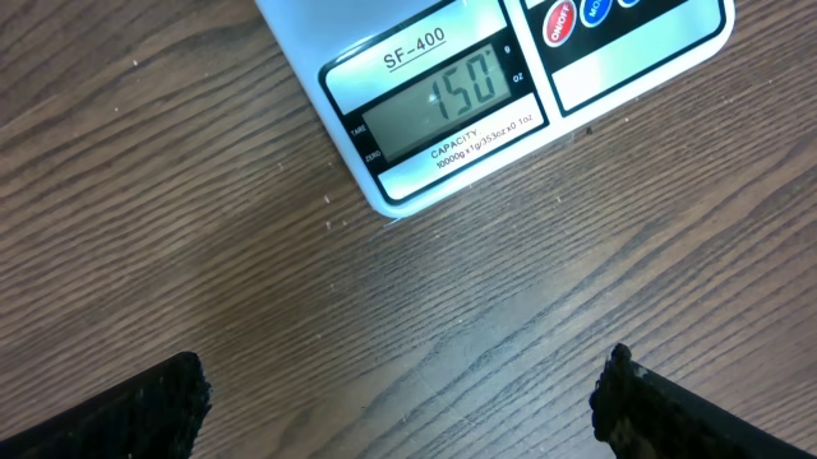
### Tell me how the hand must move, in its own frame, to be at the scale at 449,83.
right: 0.6 in / up: 2.1 in / forward: 3.3 in

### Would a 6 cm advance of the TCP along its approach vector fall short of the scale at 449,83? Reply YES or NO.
YES

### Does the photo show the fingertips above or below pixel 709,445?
above

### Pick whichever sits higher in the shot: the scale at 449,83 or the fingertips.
the scale at 449,83

